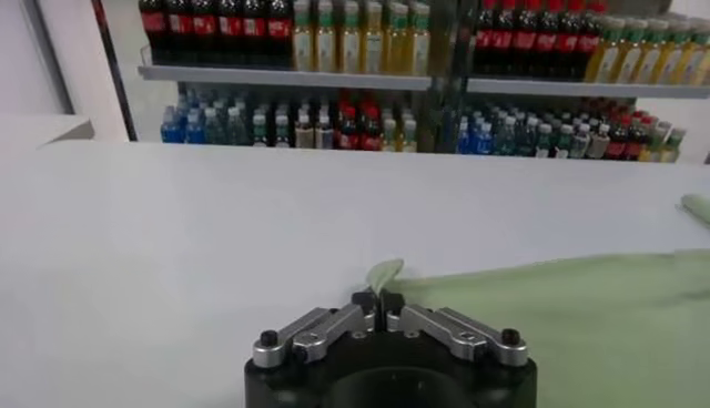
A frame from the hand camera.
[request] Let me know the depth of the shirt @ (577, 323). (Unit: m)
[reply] 0.232 m or so.
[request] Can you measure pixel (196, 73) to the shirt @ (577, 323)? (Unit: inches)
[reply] Straight line: 45.5 in.
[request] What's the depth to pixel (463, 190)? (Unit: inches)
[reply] 14.1 in, roughly.
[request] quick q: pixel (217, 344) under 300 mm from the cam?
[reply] Yes.
